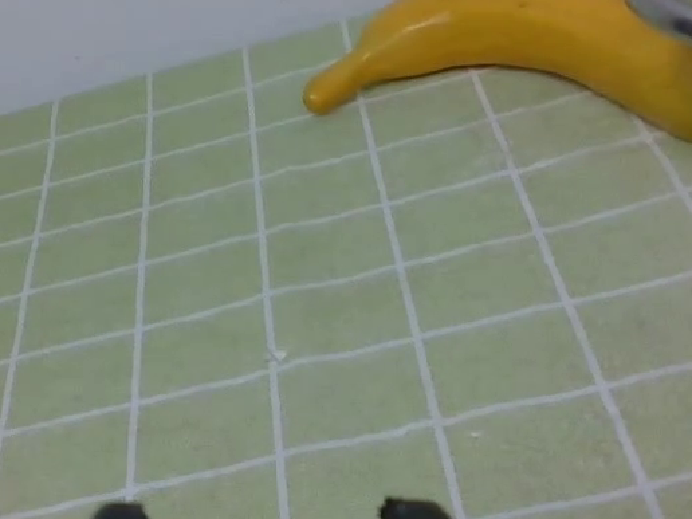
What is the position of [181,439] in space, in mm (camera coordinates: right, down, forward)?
(-50, 55, 366)

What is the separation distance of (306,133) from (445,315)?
0.137 m

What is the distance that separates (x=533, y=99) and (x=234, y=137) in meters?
0.122

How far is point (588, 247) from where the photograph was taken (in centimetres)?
39.7

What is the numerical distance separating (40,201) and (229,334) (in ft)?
0.462

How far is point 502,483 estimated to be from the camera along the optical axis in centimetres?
32.6

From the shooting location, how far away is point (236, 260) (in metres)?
0.434

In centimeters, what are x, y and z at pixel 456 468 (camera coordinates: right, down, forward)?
(3.0, 5.7, 33.4)

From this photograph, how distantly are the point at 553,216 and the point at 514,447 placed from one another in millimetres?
105

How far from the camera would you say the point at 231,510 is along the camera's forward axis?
1.111 ft

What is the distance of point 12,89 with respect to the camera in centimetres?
56.6

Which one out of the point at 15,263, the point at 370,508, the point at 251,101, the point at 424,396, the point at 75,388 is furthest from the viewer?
the point at 251,101

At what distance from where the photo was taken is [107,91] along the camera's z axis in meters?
0.565

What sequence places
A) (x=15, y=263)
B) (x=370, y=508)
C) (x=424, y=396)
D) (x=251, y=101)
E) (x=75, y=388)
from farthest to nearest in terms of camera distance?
(x=251, y=101)
(x=15, y=263)
(x=75, y=388)
(x=424, y=396)
(x=370, y=508)

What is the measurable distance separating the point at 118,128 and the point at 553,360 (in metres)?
0.253

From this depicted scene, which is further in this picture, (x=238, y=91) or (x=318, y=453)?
(x=238, y=91)

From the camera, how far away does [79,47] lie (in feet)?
1.836

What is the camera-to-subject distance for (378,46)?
0.499m

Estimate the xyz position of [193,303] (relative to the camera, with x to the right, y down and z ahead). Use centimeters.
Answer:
(-5.3, 1.5, 41.9)

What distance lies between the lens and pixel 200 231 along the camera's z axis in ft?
1.494

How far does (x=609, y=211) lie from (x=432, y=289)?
65mm

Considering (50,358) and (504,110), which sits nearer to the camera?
(50,358)

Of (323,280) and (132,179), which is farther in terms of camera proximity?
(132,179)
